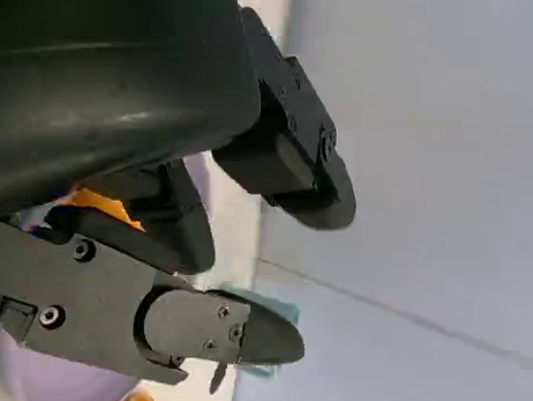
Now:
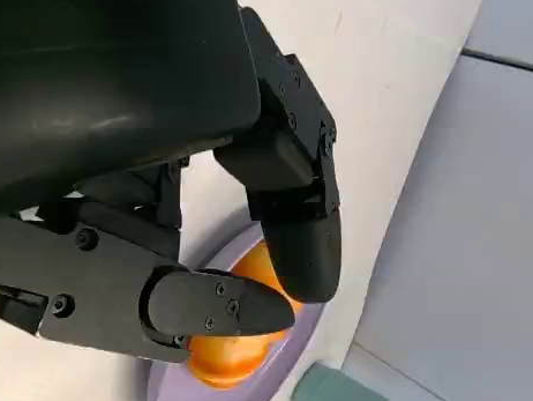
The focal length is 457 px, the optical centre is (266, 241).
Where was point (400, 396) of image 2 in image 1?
[312, 302]
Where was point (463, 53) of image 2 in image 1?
out of view
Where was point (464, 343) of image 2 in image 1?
[361, 238]
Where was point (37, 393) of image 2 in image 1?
out of view
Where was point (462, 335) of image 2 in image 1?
[358, 230]
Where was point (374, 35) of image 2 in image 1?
out of view
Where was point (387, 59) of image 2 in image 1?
out of view
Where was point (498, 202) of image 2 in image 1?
[372, 88]
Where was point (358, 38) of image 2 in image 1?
out of view
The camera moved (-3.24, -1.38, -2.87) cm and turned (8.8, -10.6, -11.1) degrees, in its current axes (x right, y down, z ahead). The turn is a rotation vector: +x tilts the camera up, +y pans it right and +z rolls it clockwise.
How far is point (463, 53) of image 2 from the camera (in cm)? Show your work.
Match in image 1: out of view, so can't triangulate
Estimated depth ≈ 48.8 cm
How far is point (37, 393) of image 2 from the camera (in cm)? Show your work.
Match in image 1: out of view, so can't triangulate
Estimated depth ≈ 20.7 cm
